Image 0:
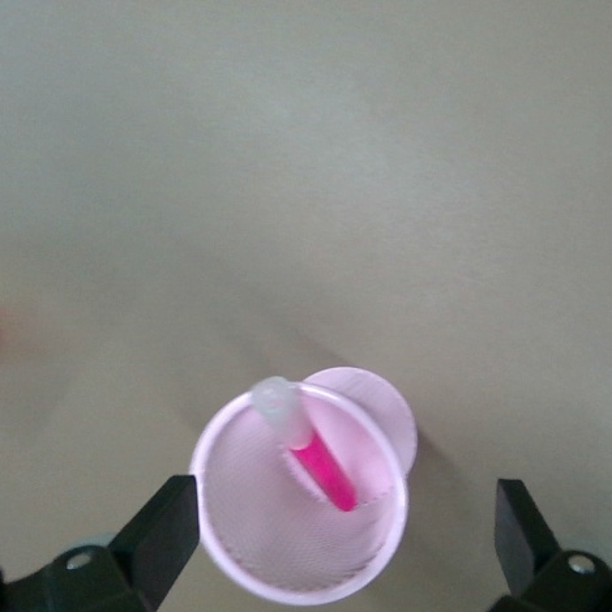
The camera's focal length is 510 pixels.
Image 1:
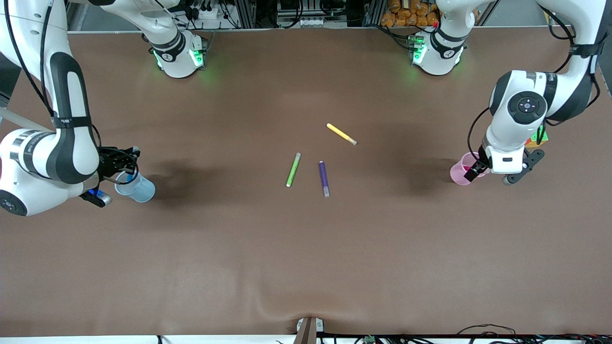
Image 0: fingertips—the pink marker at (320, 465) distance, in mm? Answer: approx. 69 millimeters
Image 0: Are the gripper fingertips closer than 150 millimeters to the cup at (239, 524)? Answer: yep
